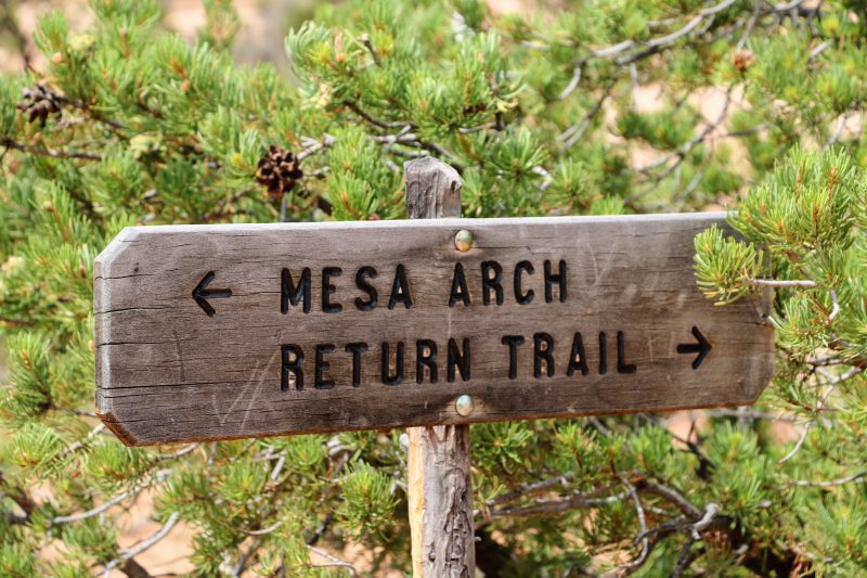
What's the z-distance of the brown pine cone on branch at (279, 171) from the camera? 1.35 m
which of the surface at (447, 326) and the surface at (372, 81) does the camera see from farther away The surface at (372, 81)
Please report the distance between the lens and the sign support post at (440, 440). 1.16 m
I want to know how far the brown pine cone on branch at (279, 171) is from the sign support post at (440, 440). 0.33 m
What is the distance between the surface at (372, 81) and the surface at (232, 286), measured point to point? 0.38 m
